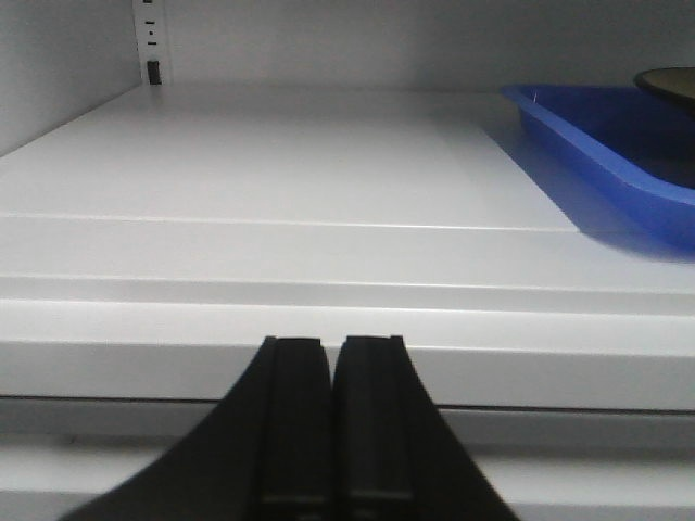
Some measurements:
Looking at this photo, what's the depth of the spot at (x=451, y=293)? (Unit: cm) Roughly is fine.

Depth: 21 centimeters.

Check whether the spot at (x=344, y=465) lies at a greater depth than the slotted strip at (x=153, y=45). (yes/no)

no

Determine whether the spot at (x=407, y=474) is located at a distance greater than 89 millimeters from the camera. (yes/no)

no

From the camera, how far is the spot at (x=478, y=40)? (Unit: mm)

Somewhere near 582 millimeters.

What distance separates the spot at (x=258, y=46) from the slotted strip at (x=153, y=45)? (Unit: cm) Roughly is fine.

The distance is about 11 centimeters.

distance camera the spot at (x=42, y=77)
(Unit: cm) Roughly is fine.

Depth: 39 centimeters.

